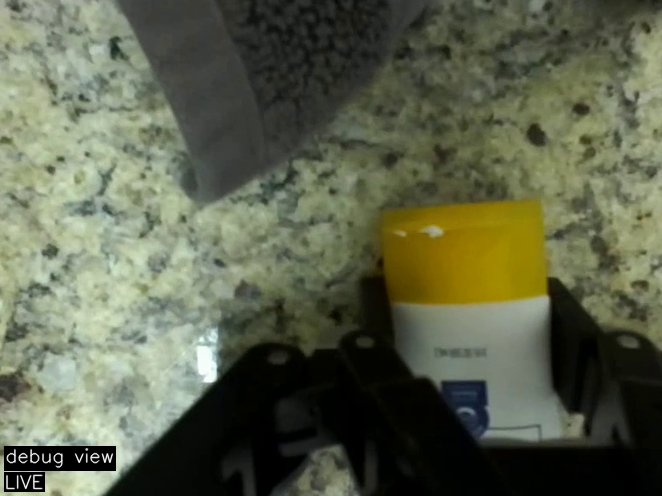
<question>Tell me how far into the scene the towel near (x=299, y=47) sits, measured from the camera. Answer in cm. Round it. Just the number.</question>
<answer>12</answer>
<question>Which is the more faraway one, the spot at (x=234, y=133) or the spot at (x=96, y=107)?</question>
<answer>spot at (x=96, y=107)</answer>
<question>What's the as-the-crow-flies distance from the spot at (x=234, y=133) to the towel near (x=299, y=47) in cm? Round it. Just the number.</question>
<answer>2</answer>
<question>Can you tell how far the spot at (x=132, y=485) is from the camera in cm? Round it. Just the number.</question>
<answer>9</answer>
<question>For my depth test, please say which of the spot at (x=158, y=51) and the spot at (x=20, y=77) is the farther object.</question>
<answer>spot at (x=20, y=77)</answer>
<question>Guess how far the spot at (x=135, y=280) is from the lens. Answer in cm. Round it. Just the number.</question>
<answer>16</answer>
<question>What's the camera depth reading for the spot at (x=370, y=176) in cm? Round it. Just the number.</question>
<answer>17</answer>
